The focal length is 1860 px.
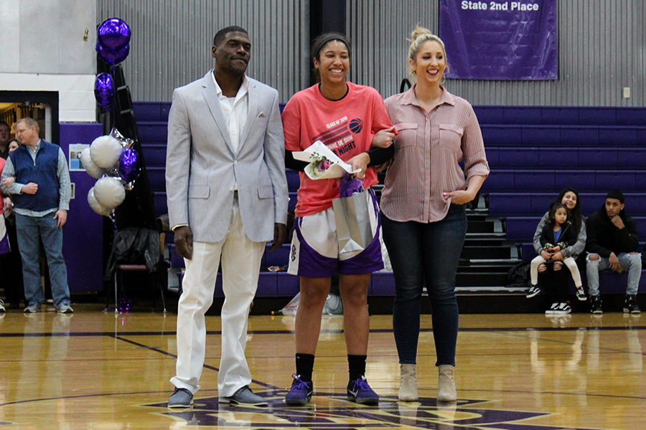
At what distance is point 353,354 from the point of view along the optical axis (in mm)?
7000

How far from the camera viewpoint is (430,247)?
695cm

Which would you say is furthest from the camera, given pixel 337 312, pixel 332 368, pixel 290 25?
pixel 290 25

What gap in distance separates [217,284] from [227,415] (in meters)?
8.63

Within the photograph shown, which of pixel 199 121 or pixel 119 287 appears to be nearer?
pixel 199 121

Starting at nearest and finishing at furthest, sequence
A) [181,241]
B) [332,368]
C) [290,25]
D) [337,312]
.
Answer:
[181,241] < [332,368] < [337,312] < [290,25]

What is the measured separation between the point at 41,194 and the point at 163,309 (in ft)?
4.75

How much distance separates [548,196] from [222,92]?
11.8m

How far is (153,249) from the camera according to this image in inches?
618

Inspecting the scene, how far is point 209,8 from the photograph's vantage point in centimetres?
2089

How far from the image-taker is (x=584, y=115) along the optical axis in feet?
71.5

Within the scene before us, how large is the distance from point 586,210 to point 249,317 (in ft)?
15.9

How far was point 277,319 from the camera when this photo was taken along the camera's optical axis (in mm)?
14359

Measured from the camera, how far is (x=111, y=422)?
6000 millimetres

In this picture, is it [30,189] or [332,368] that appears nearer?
[332,368]

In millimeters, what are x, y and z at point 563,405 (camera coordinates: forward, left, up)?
(6664, -858, -681)

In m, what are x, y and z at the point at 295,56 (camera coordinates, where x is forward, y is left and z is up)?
(21.48, 0.32, 1.83)

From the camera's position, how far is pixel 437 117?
7.10 m

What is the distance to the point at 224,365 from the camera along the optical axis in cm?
682

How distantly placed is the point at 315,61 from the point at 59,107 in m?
11.2

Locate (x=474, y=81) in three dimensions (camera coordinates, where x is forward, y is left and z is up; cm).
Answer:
(2220, -180, 159)

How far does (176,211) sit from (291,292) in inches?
341

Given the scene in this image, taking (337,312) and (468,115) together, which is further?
(337,312)
